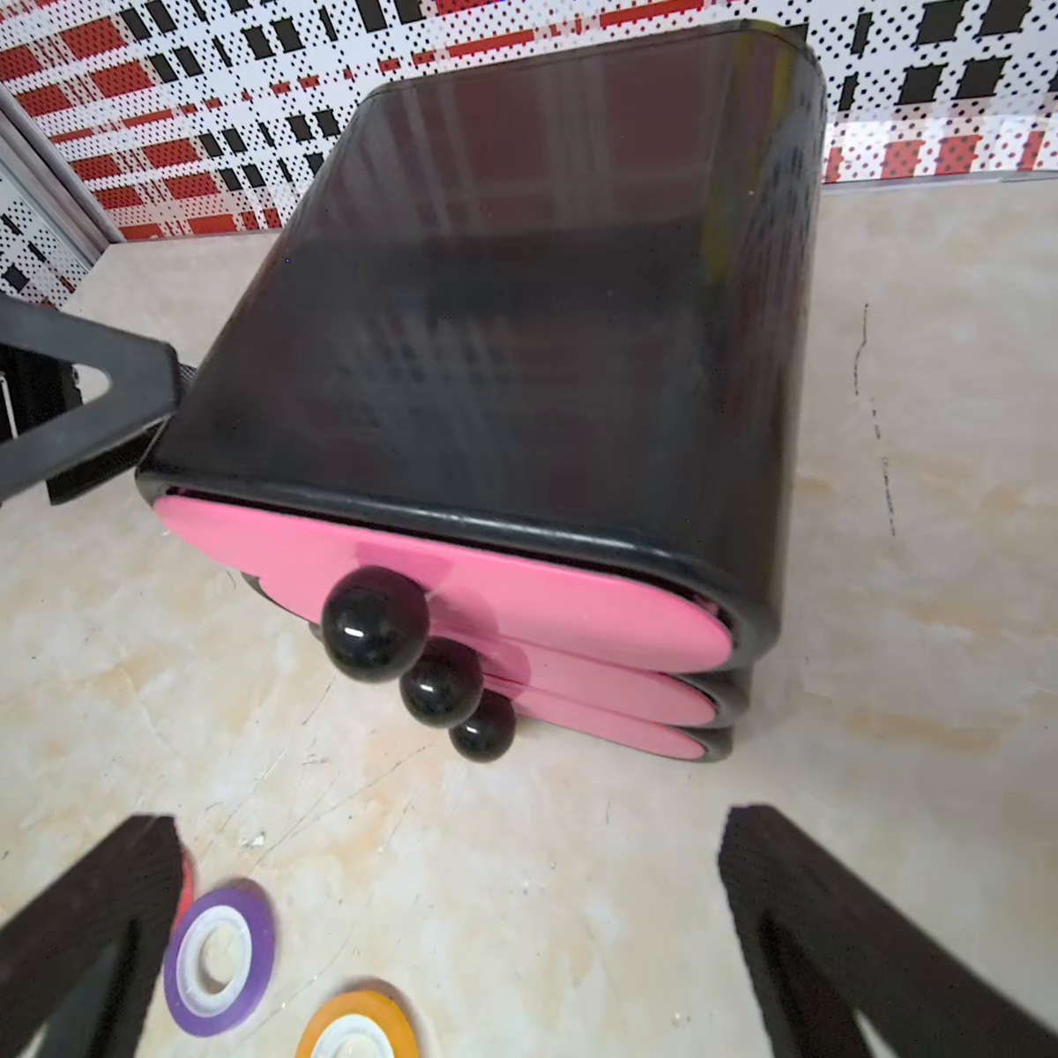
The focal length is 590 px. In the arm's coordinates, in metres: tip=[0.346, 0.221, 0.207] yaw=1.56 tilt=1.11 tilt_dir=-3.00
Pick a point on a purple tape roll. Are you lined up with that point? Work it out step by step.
Purple tape roll: at (234, 909)
Going straight down, the gripper lands at: (583, 933)
Gap right in the image ≈ -0.167 m
Gap up in the image ≈ 0.009 m
Image right, in the arm's axes = (cos(yaw), sin(yaw)) = (cos(1.56), sin(1.56)) = (0.011, 1.000)
Image up, in the arm's axes = (-sin(yaw), cos(yaw)) = (-1.000, 0.011)
Move = gap right × image right + gap up × image up = -0.167 × (0.011, 1.000) + 0.009 × (-1.000, 0.011) = (-0.011, -0.167) m
New position = tip + move = (0.346, 0.221) + (-0.011, -0.167) = (0.335, 0.054) m
Distance to move = √((-0.011)² + (-0.167)²) = 0.167 m
Lined up (within 0.02 m)? 0.167 ≥ 0.02, so no
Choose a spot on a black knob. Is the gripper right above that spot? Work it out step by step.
Black knob: at (376, 619)
Going straight down, the gripper lands at: (583, 933)
Gap right in the image ≈ -0.027 m
Gap up in the image ≈ 0.056 m
Image right, in the arm's axes = (cos(yaw), sin(yaw)) = (cos(1.56), sin(1.56)) = (0.011, 1.000)
Image up, in the arm's axes = (-sin(yaw), cos(yaw)) = (-1.000, 0.011)
Move = gap right × image right + gap up × image up = -0.027 × (0.011, 1.000) + 0.056 × (-1.000, 0.011) = (-0.056, -0.026) m
New position = tip + move = (0.346, 0.221) + (-0.056, -0.026) = (0.290, 0.195) m
Distance to move = √((-0.056)² + (-0.026)²) = 0.062 m
Lined up (within 0.02 m)? 0.062 ≥ 0.02, so no
